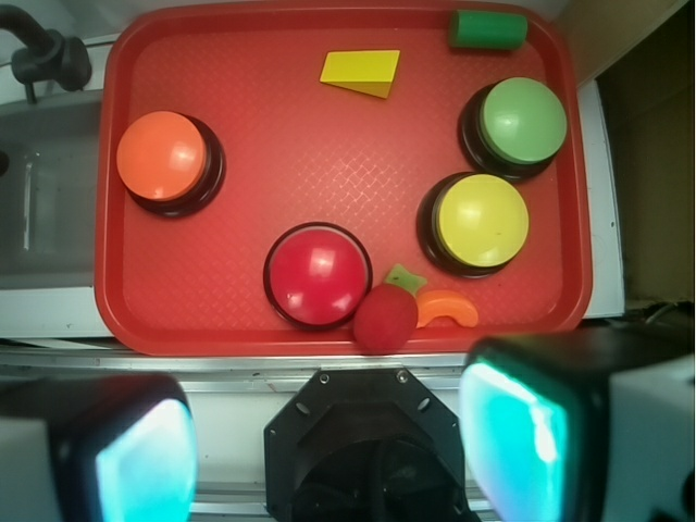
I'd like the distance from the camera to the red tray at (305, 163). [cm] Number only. 30.9
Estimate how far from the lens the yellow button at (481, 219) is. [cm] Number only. 26.8
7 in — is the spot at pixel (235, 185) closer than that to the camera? no
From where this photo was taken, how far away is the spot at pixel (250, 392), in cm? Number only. 29.5
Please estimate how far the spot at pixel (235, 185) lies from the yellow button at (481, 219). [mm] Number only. 202
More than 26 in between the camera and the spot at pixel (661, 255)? no
